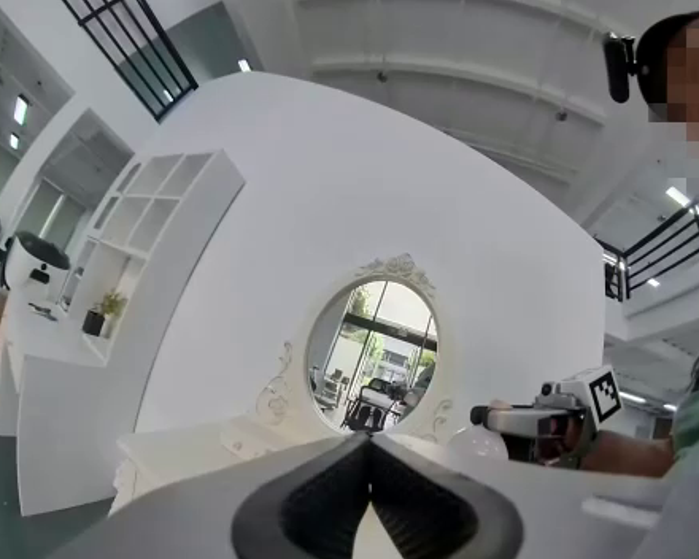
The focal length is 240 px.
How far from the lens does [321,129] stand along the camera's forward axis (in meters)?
1.393

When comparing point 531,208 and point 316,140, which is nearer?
point 531,208

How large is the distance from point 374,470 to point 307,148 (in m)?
1.527

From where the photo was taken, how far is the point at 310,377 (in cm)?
79.7

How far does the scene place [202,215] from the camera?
43.65 inches

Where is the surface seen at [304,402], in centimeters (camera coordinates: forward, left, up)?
(74.5, 16.0, -41.9)

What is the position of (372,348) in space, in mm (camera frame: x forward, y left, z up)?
(805, -80, -240)

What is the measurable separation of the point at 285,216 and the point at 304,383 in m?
0.770

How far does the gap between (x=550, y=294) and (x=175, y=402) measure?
5.428 feet

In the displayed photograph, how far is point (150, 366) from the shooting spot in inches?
37.37

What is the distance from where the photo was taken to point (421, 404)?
67.3 cm

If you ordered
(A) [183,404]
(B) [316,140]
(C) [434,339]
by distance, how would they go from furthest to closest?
(B) [316,140]
(A) [183,404]
(C) [434,339]

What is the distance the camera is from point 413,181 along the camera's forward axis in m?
1.084

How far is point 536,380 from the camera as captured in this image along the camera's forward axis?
2.113ft

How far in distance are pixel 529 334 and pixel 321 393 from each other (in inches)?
30.58

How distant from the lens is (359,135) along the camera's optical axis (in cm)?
129.8

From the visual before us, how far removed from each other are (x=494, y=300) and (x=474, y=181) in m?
0.596

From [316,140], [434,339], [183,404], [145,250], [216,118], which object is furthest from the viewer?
[216,118]

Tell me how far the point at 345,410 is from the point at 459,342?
0.458m

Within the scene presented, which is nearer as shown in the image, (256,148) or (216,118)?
(256,148)

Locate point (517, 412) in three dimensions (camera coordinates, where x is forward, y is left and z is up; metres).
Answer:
(0.207, -0.189, -0.143)

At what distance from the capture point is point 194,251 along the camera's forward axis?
3.658 ft
